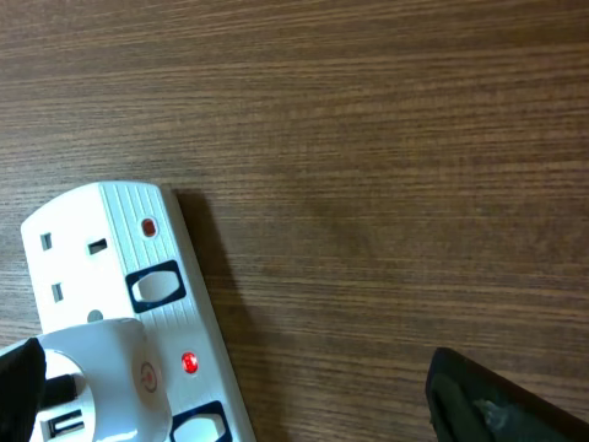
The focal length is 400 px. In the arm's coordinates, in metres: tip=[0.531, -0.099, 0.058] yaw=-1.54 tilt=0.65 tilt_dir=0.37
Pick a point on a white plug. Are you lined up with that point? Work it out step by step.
White plug: at (113, 268)
Spot straight below the gripper: (277, 336)
Gap right in the image ≈ -0.060 m
Gap up in the image ≈ 0.026 m
Image right, in the arm's axes = (cos(yaw), sin(yaw)) = (cos(-1.54), sin(-1.54)) = (0.031, -1.000)
Image up, in the arm's axes = (-sin(yaw), cos(yaw)) = (1.000, 0.031)
Move = gap right × image right + gap up × image up = -0.060 × (0.031, -1.000) + 0.026 × (1.000, 0.031) = (0.024, 0.061) m
Target = tip + move = (0.531, -0.099) + (0.024, 0.061) = (0.555, -0.038) m
Distance to move = √(0.024² + 0.061²) = 0.066 m
Lined up (within 0.02 m)? 0.066 ≥ 0.02, so no
